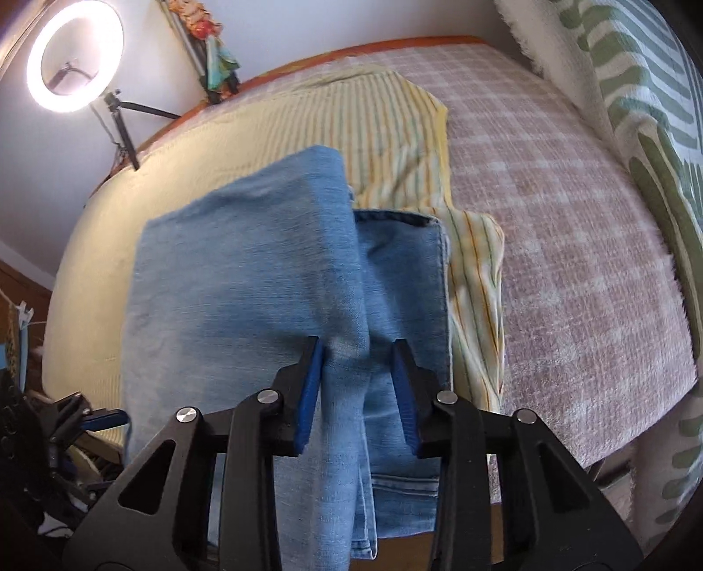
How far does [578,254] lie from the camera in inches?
5.86

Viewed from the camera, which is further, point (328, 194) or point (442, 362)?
point (328, 194)

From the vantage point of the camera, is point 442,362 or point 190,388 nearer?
point 442,362

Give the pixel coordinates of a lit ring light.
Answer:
(74, 57)

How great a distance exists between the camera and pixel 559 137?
19.2cm

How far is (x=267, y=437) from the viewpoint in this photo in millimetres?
63

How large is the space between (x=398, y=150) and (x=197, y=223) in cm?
17.5

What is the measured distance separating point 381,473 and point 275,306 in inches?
4.02

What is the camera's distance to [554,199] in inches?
6.68

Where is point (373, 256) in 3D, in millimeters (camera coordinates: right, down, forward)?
(10, -11, 138)

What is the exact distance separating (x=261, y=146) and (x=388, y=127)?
0.472 ft

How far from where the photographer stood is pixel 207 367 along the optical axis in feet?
0.45

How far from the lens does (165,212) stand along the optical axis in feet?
0.92

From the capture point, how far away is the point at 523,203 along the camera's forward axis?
175 mm

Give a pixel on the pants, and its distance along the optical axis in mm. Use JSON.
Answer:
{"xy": [246, 272], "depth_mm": 144}

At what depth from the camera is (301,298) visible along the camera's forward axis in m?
0.13

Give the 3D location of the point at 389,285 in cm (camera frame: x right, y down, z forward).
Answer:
(1.8, 0.4, 13.1)

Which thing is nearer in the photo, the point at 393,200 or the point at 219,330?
the point at 219,330

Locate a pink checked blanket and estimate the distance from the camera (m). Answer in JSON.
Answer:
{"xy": [549, 219], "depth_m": 0.165}

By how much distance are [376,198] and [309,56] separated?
445 mm
